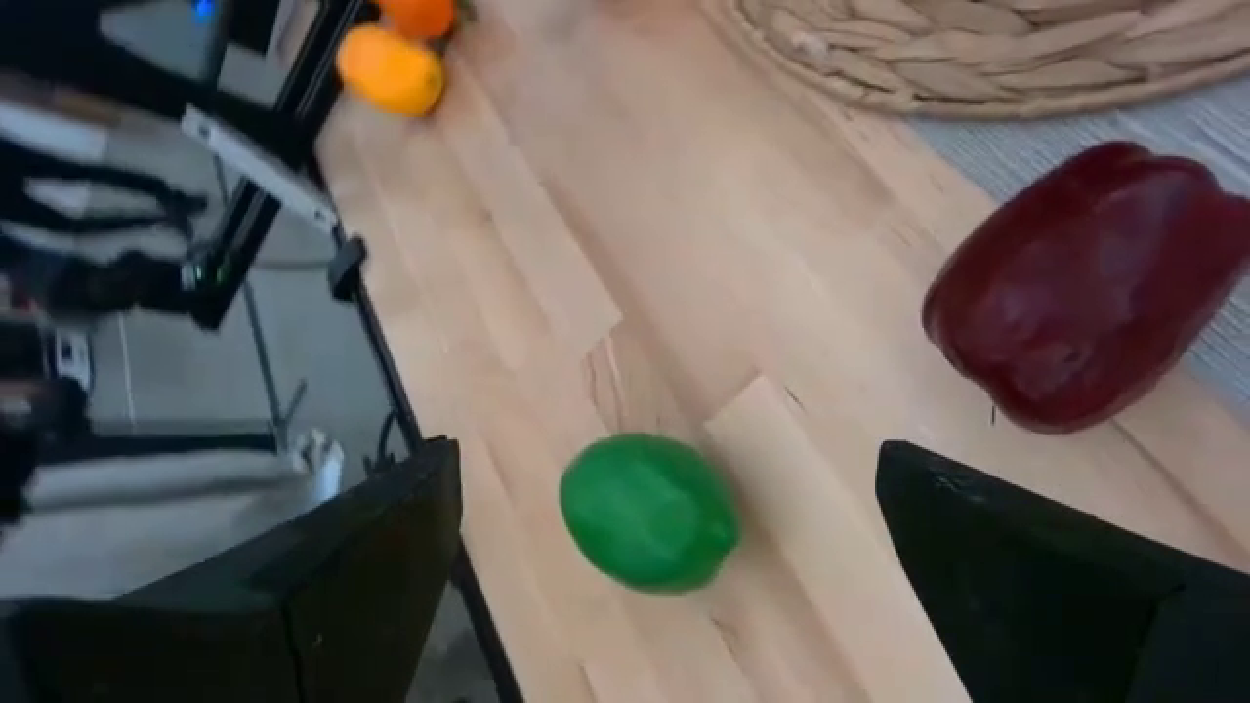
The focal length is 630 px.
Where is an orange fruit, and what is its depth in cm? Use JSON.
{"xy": [387, 67], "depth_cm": 46.3}
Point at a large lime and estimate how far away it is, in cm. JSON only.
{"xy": [645, 495], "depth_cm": 26.5}
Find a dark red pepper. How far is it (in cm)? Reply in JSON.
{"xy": [1083, 286], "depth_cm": 17.1}
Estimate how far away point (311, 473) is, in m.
2.266
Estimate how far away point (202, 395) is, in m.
3.097
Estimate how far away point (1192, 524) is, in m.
0.197
